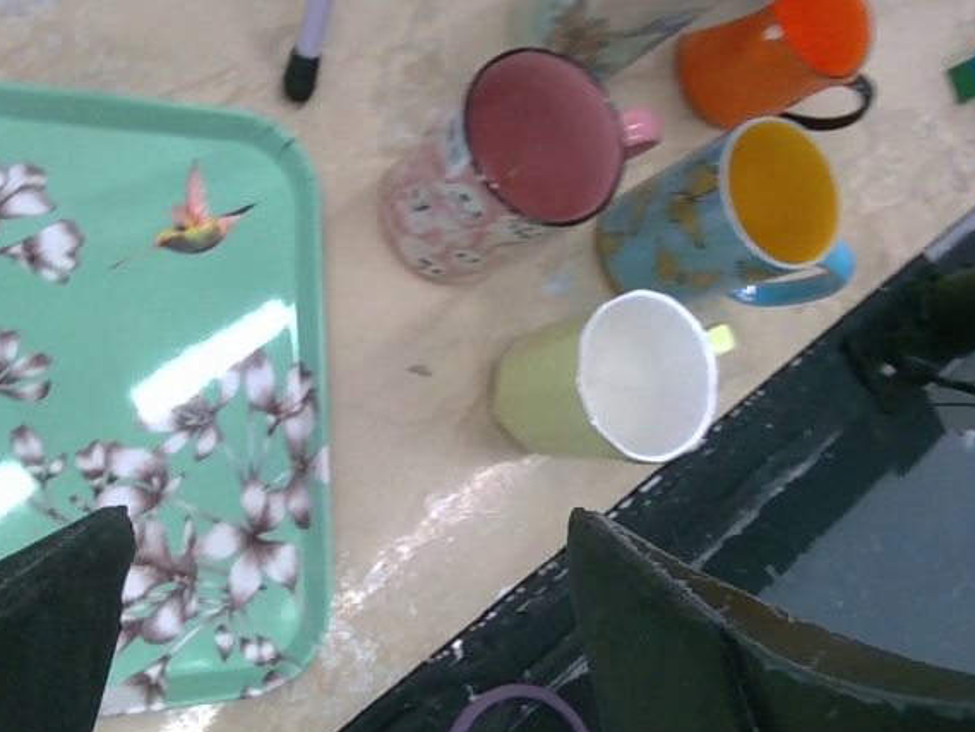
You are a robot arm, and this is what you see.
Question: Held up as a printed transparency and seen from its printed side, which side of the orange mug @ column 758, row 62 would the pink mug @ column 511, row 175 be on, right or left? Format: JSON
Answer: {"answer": "left"}

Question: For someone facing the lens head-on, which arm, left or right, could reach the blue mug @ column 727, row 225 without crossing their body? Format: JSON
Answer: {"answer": "left"}

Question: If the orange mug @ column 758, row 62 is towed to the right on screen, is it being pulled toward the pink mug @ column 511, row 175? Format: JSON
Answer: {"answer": "no"}

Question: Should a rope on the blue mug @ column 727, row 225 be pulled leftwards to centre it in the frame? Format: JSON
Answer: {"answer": "yes"}

